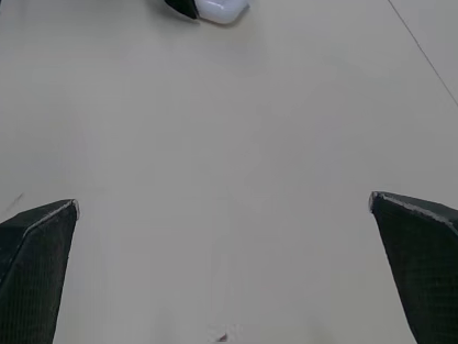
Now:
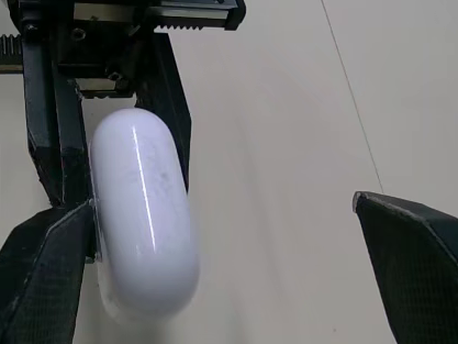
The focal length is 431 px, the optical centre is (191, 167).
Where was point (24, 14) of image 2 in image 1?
moved
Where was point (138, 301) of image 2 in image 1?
moved
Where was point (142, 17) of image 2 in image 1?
moved
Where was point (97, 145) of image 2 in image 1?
moved
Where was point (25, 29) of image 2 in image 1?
moved
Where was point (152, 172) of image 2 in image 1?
moved
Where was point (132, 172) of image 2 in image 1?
moved
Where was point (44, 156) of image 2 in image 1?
moved
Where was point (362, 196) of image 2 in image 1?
on the gripper
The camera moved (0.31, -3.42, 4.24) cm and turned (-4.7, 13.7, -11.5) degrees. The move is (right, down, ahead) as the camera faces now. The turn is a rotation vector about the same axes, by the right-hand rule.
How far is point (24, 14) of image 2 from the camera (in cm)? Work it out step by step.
Match in image 1: it moved, so can't triangulate
Depth by eye ≈ 13.2 cm
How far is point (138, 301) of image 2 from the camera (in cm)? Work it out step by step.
Match in image 1: it moved, so can't triangulate
Depth by eye ≈ 8.8 cm
